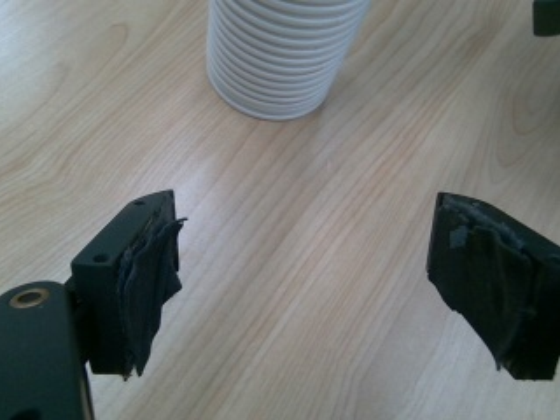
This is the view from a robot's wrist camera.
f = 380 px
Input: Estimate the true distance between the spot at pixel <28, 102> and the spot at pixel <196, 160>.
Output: 8.9 centimetres
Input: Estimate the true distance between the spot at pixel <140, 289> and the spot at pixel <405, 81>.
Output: 21.6 centimetres
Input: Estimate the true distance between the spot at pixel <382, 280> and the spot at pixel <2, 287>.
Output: 16.7 centimetres
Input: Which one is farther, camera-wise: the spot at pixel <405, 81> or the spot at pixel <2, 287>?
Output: The spot at pixel <405, 81>
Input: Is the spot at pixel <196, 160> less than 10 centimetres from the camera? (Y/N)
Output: N
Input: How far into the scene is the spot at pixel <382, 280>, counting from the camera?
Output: 18.5 centimetres
